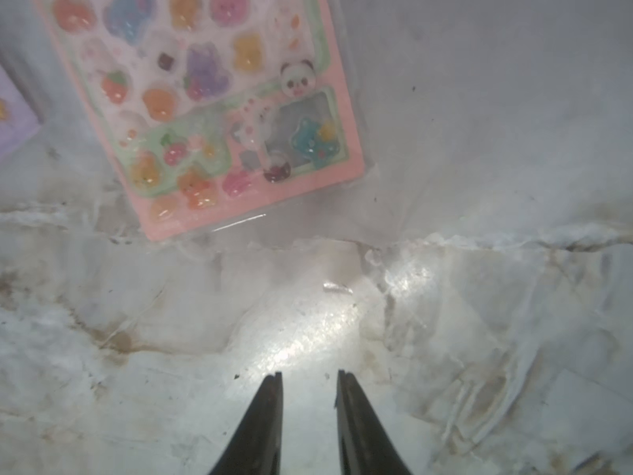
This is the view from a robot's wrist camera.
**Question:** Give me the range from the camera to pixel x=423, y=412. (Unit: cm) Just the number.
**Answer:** 13.9

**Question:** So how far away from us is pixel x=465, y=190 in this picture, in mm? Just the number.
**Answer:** 102

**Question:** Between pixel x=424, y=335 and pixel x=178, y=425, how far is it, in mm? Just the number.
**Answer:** 145

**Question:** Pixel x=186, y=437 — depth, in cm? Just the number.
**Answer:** 15.4

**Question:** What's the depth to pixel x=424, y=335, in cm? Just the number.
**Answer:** 12.4

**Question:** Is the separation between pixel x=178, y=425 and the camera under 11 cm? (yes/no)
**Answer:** No

